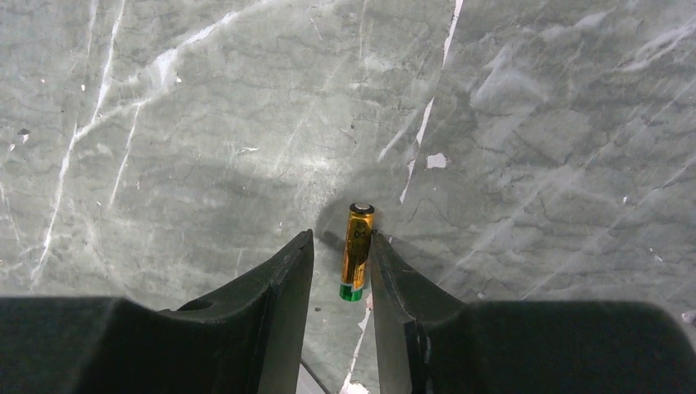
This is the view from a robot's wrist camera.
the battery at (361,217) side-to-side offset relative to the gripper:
right 0.9 cm
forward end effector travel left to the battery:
0.5 cm
